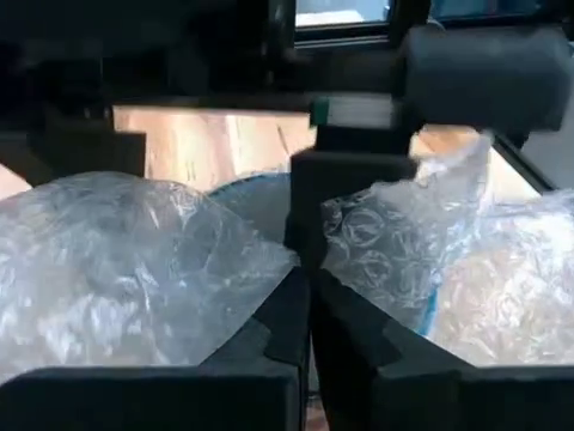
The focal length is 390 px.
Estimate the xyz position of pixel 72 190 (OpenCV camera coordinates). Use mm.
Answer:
(-64, -7, 114)

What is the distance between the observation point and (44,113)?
107 millimetres

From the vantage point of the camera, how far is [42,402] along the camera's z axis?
34 millimetres

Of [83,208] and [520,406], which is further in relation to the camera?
[83,208]

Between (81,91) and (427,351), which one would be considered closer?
(427,351)

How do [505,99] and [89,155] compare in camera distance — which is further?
[89,155]

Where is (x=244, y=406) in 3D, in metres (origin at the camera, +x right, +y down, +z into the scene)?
(-0.004, 0.017, 0.035)

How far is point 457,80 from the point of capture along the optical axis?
0.078 m

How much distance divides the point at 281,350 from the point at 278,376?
29mm

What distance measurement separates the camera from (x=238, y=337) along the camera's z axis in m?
0.066

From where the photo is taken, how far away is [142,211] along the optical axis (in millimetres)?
114

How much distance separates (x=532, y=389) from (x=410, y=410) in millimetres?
16

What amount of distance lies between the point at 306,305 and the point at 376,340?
1.9 cm

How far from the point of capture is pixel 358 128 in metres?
0.095

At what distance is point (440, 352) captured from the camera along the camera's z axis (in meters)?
0.062

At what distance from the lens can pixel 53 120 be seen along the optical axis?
0.356ft

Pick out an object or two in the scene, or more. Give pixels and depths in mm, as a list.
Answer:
- bubble wrap (337,258): 113 mm
